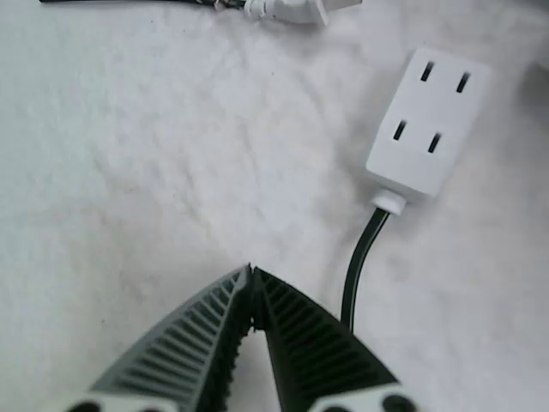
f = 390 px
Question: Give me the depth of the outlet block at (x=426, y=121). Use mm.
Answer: 121 millimetres

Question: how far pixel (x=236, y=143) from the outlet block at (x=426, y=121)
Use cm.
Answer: 7.1 centimetres

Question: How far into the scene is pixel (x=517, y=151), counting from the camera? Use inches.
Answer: 5.0 inches

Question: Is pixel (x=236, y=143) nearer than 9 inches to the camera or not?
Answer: yes

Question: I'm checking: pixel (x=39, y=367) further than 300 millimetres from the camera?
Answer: no

